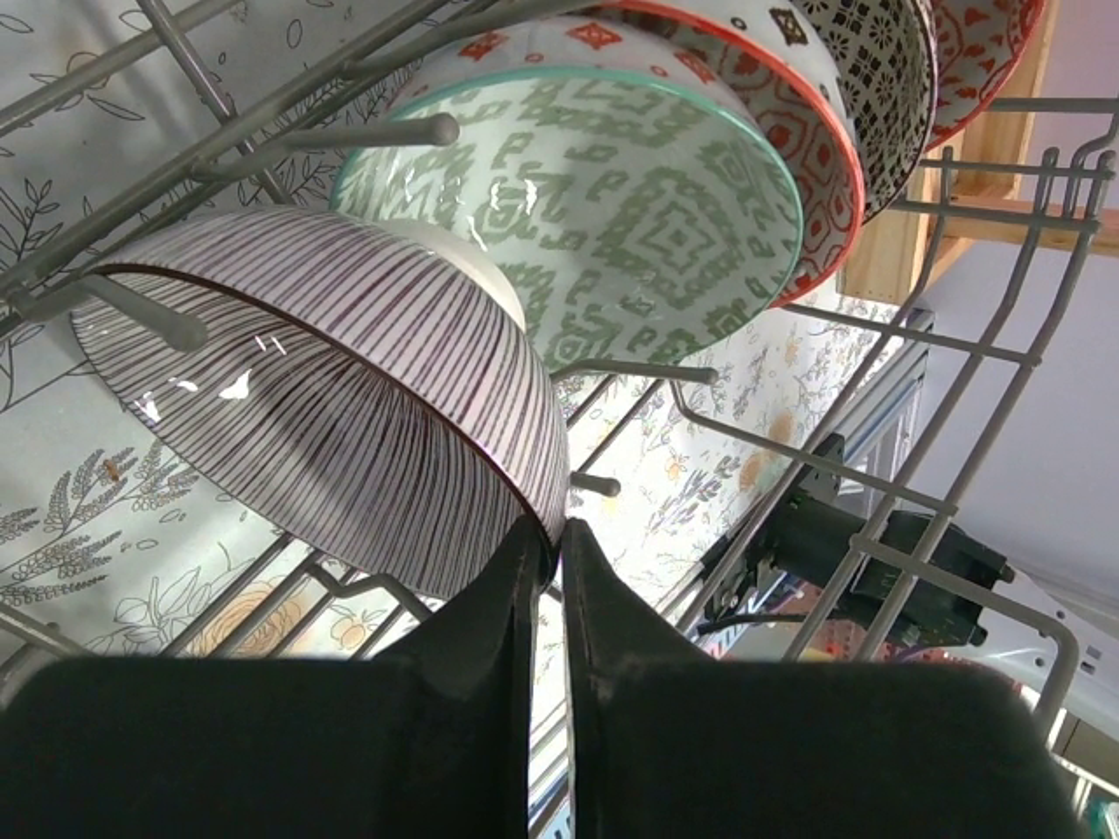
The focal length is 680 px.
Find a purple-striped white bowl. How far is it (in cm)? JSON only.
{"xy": [362, 397], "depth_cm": 18.0}
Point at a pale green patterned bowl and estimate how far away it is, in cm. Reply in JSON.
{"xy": [632, 201], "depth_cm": 21.4}
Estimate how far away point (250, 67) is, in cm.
18.1
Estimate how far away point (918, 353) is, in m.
0.702
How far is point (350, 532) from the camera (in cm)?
18.4
